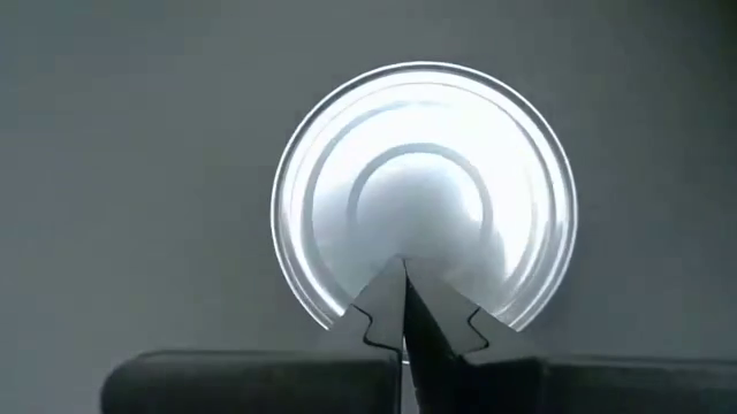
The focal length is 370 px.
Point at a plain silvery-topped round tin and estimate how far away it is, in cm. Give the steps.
Location: (423, 173)
Opposite edges: (273, 193), (575, 197)
Size in pixels = sqrt((575 - 273)^2 + (197 - 193)^2) = 302 px
True size: about 10.7 cm
Depth = focal length * true size / size in pixels = 370 * 10.7 / 302 = 13.1 cm
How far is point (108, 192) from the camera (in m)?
0.139
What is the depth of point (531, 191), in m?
0.131
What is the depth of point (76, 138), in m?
0.138
